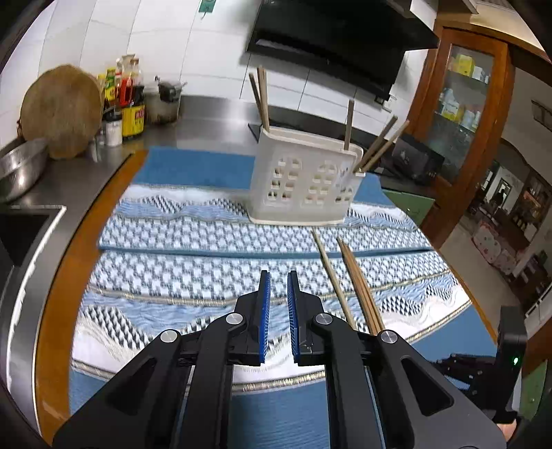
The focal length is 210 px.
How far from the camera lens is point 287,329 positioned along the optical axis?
214 mm

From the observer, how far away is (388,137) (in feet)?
4.33

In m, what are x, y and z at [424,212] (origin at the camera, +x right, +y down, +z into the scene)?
(0.909, -0.069, 1.100)

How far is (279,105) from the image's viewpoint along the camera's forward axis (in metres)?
1.03

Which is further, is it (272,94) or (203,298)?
(272,94)

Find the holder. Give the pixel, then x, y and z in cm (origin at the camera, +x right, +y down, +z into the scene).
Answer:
(304, 183), at (3.9, -6.0, 31.9)

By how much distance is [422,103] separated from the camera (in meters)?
1.09

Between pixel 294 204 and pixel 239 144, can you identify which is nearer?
pixel 294 204

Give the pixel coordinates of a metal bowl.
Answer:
(17, 166)

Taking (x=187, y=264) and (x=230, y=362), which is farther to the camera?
(x=187, y=264)

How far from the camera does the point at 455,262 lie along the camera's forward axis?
135.4 cm

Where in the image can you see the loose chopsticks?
(355, 283)

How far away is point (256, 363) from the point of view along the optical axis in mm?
65

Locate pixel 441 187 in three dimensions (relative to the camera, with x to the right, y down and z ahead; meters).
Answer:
(1.034, -0.225, 1.039)

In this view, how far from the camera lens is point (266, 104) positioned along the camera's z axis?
10.41 inches

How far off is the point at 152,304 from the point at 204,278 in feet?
0.24

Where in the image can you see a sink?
[21, 235]

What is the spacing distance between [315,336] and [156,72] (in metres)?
1.19

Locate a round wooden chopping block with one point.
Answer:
[62, 111]

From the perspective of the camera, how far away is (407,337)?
0.23 metres

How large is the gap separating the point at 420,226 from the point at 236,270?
1369mm

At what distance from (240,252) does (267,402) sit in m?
0.19
